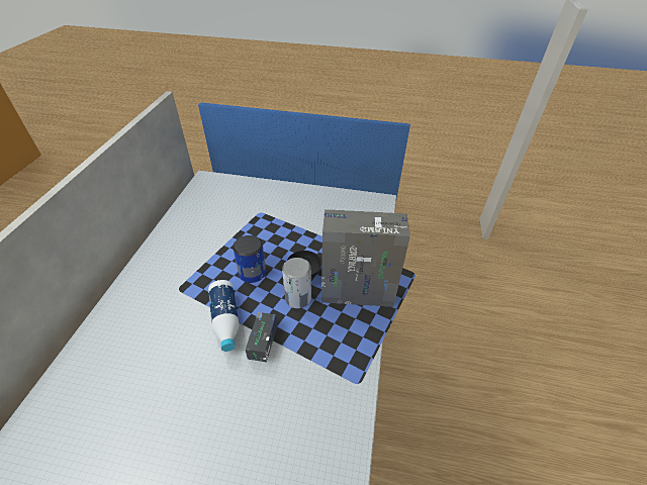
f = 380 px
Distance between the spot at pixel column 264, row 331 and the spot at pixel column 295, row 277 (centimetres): 14
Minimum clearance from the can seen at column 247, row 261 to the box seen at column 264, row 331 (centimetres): 12
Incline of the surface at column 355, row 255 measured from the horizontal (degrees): 90
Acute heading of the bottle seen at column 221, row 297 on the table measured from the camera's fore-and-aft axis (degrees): 17
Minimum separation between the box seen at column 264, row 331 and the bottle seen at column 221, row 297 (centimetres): 3
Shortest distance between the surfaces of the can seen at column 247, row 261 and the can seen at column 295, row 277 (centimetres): 8
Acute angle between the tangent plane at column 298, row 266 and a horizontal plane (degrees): 0
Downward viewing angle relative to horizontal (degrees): 44
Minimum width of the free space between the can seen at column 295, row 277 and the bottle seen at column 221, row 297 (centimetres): 12
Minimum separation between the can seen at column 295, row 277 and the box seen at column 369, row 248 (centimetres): 3
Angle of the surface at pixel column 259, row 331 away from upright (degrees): 90
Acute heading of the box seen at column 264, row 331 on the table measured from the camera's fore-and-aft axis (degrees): 8
